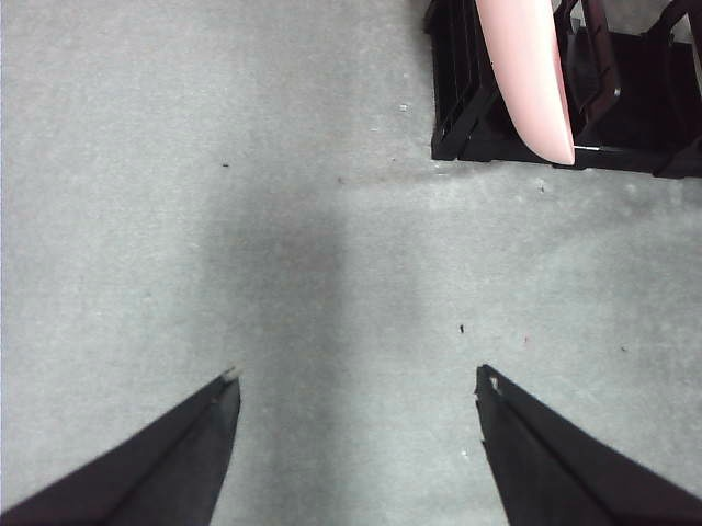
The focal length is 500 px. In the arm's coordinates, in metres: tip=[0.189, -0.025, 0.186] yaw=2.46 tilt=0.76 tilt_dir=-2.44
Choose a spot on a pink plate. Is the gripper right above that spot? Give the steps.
Pink plate: pixel (527, 71)
Where the gripper would land: (309, 429)
Offset right in the picture ≈ 0.080 m
Offset up in the picture ≈ 0.141 m
Picture right, in the arm's axes = (cos(yaw), sin(yaw)) = (cos(2.46), sin(2.46)) = (-0.777, 0.630)
Picture up, in the arm's axes = (-sin(yaw), cos(yaw)) = (-0.630, -0.777)
Move = offset right × picture right + offset up × picture up = 0.080 × (-0.777, 0.630) + 0.141 × (-0.630, -0.777) = (-0.151, -0.059) m
New position = tip + move = (0.189, -0.025) + (-0.151, -0.059) = (0.038, -0.084) m
Distance to move = √((-0.151)² + (-0.059)²) = 0.162 m
Lined up (within 0.02 m)? 0.162 ≥ 0.02, so no
